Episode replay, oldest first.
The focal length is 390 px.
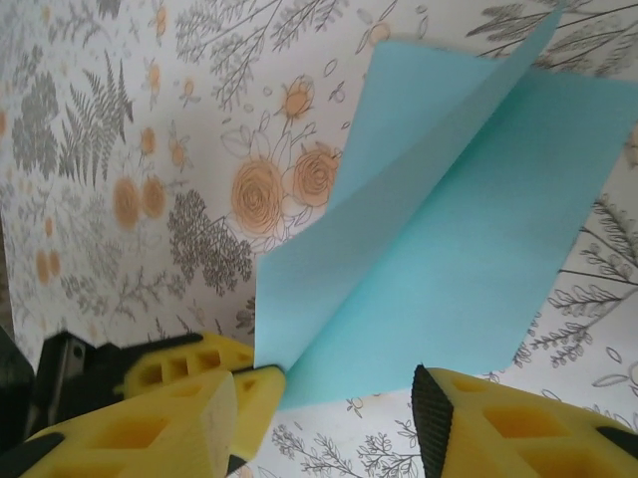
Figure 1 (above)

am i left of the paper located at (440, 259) Yes.
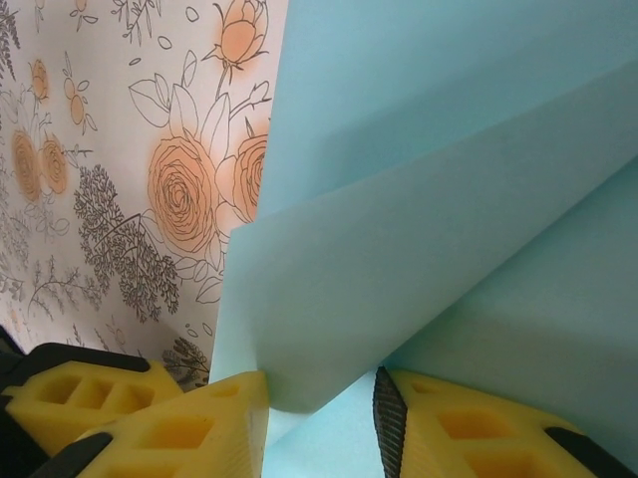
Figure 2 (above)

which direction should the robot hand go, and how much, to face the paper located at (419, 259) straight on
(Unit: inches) Right: 0.7 inches, up: 1.5 inches.
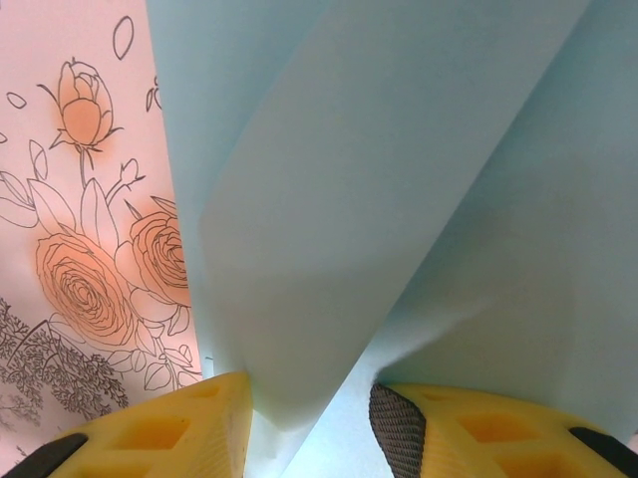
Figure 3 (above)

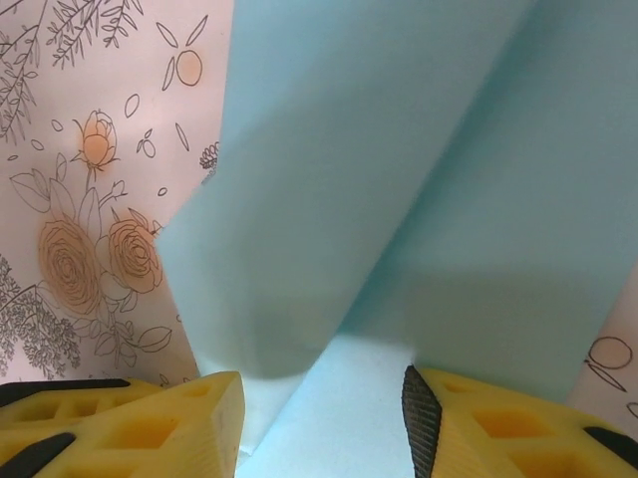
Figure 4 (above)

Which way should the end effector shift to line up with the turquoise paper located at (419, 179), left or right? Right.
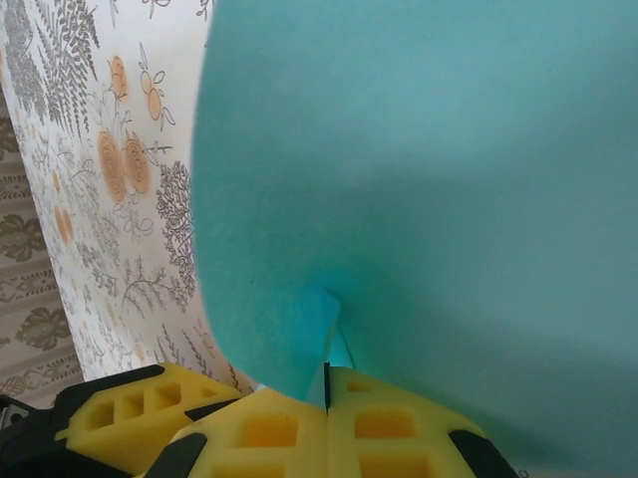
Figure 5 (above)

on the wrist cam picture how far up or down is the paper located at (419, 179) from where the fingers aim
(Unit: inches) Up: 2.0 inches.
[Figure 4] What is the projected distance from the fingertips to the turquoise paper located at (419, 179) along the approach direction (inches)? About 0.5 inches.
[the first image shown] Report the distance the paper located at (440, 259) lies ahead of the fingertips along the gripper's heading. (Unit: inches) About 2.4 inches.
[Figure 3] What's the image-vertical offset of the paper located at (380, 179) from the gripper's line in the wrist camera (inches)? Up: 2.1 inches.
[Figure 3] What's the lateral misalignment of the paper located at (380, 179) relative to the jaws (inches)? Right: 0.3 inches.
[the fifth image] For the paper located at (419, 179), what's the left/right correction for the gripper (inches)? Right: 0.7 inches.
